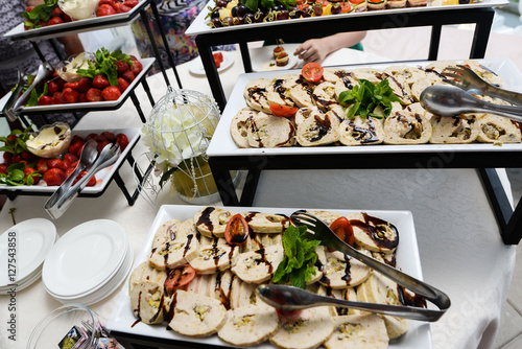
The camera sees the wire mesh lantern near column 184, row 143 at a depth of 64 cm.
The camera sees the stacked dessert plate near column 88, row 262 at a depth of 63 cm.
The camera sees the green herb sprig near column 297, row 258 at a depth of 47 cm.
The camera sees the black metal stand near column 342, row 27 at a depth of 63 cm.
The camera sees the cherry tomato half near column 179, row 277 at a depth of 50 cm.
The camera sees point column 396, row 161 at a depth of 52 cm.
